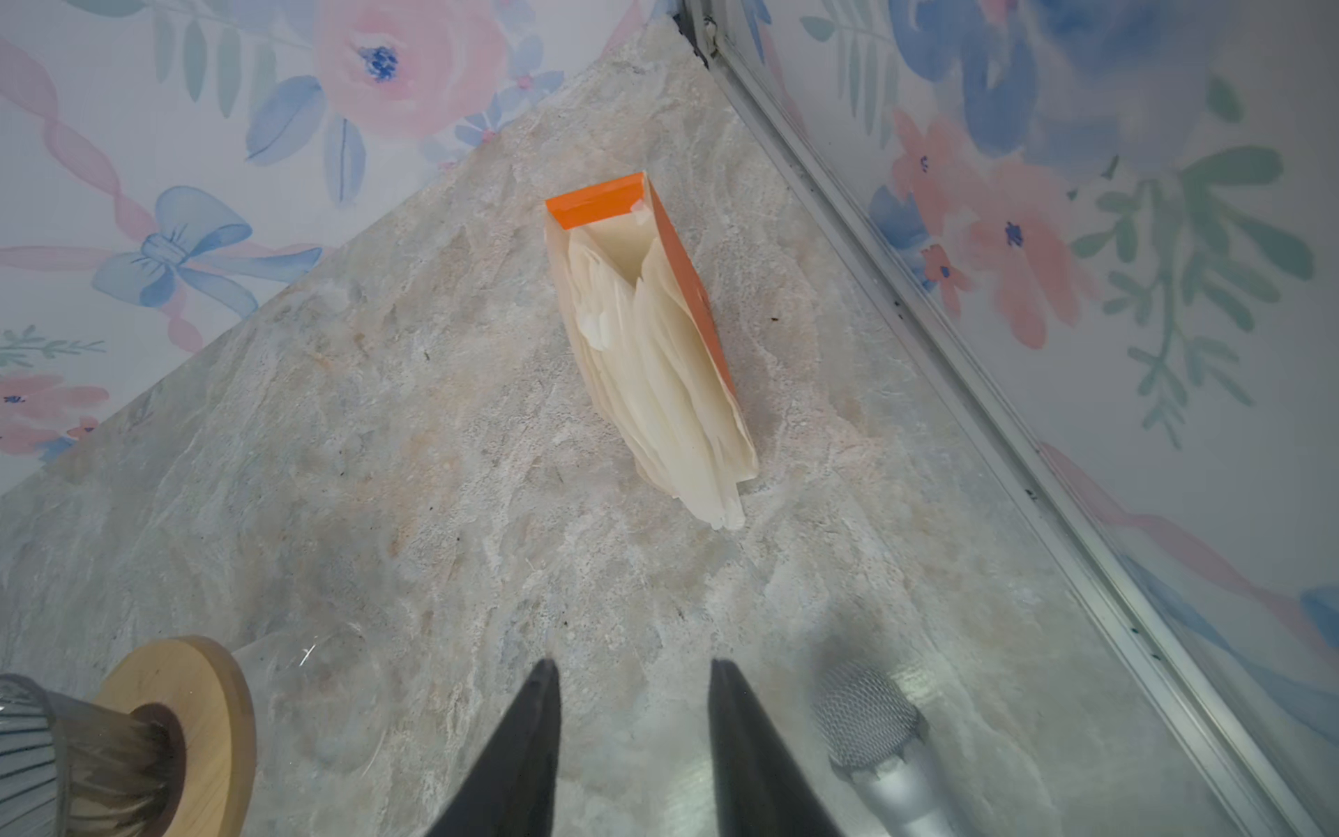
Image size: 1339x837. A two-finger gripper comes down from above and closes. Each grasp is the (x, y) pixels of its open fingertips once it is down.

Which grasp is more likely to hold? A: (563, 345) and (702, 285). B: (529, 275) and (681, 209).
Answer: A

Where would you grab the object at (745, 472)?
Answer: [[573, 398], [726, 327]]

